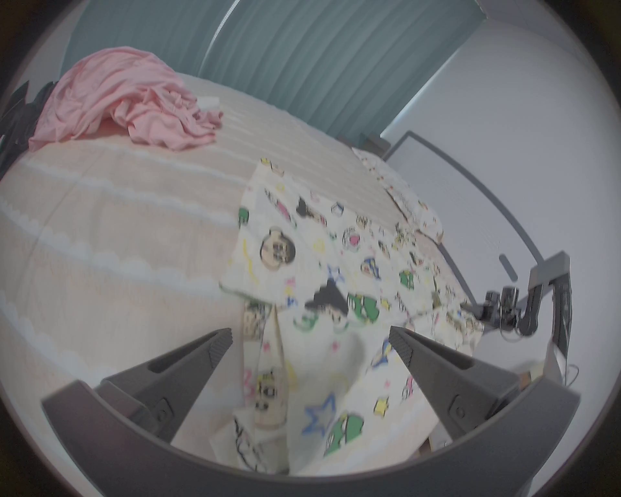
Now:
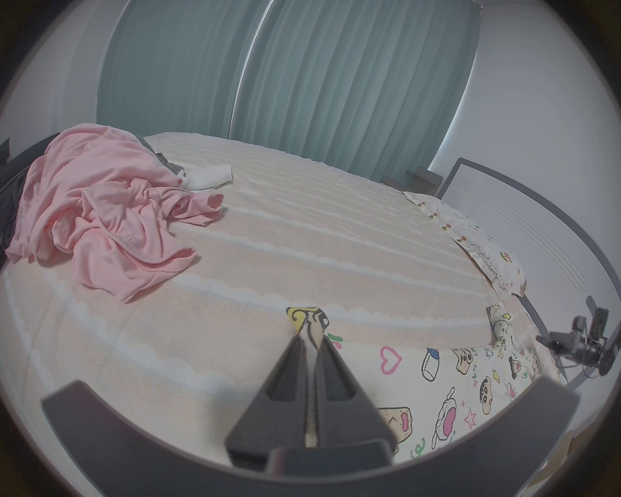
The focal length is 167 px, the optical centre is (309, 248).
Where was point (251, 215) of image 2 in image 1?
[238, 130]
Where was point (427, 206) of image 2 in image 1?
[368, 161]
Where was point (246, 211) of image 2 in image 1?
[234, 127]
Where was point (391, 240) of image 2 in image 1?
[328, 166]
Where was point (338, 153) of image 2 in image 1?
[300, 105]
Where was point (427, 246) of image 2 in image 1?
[356, 180]
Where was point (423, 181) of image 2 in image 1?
[373, 145]
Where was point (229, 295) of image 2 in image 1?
[236, 156]
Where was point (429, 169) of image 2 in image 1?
[381, 135]
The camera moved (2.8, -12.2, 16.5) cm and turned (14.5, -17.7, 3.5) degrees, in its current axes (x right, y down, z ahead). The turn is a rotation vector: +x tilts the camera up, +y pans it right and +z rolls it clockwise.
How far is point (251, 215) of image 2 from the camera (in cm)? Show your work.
In image 1: (238, 130)
Lens distortion: too large to triangulate
Estimated depth ≈ 25.1 cm
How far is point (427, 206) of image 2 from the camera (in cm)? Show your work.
In image 1: (368, 161)
Lens distortion: too large to triangulate
Estimated depth ≈ 73.0 cm
